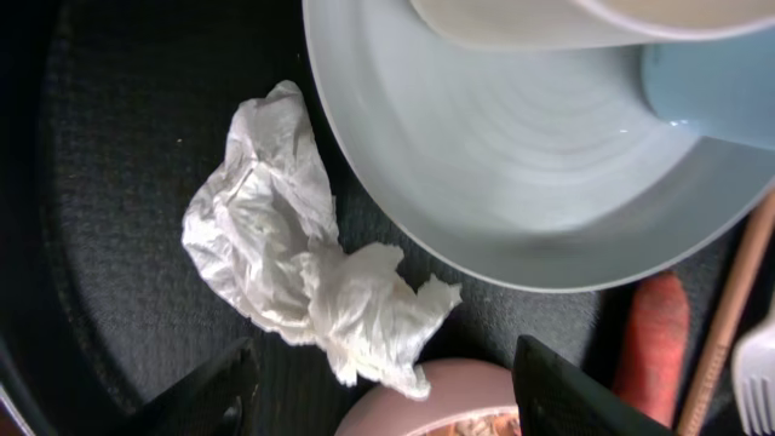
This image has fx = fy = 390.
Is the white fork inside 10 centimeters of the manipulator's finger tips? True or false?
False
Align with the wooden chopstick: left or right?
Right
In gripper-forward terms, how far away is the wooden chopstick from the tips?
About 8.0 centimeters
